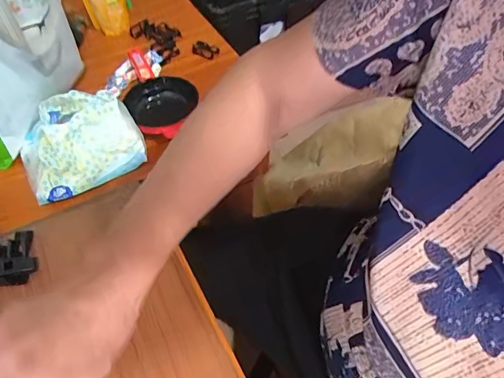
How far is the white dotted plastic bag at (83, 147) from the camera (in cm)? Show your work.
Edge pixels: (23, 163), (132, 117)
Physical size ≈ 13.3 cm
Size in pixels = √((132 - 23)² + (163 - 117)²) = 118 px
Focal length ≈ 410 px
Distance from the camera = focal length · physical size / size in pixels = 410 · 13.3 / 118 = 46.2 cm
